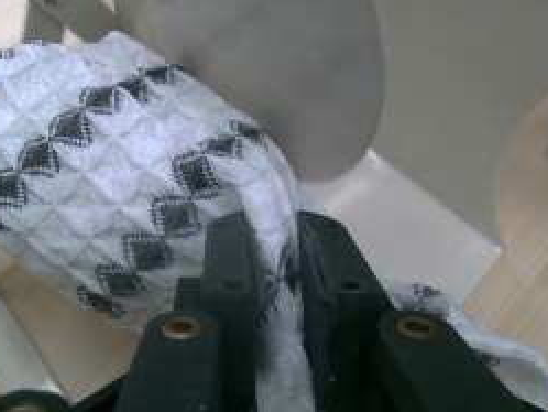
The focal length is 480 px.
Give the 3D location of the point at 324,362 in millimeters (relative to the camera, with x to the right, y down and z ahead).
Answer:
(8, 26, 79)

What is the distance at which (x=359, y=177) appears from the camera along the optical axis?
0.234 m

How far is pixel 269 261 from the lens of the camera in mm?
95

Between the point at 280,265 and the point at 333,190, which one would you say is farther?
the point at 333,190

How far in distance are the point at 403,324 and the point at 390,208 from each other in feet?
0.518

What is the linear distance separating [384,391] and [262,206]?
0.137 feet

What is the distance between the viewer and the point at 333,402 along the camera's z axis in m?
0.080

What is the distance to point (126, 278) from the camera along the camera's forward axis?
0.335 ft

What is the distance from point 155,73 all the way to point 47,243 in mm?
47

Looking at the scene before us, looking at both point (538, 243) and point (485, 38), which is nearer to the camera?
point (485, 38)

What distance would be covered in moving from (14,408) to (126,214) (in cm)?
4.8

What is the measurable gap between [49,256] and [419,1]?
156 mm

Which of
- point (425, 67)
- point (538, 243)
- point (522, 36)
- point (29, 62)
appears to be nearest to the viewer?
point (29, 62)

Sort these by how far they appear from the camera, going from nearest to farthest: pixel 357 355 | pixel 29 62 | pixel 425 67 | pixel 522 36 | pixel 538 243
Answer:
pixel 357 355 < pixel 29 62 < pixel 522 36 < pixel 425 67 < pixel 538 243

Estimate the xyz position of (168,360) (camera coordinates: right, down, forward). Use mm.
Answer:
(-14, 20, 62)

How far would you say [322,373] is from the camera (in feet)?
0.266

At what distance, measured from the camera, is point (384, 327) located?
0.072 meters

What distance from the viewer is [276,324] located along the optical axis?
0.300ft

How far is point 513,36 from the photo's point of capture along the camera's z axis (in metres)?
0.165

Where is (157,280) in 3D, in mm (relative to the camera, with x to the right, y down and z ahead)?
(-26, 17, 104)

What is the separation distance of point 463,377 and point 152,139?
72 millimetres

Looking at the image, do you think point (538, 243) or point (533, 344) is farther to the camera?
point (538, 243)

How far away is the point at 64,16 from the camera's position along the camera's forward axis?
145mm
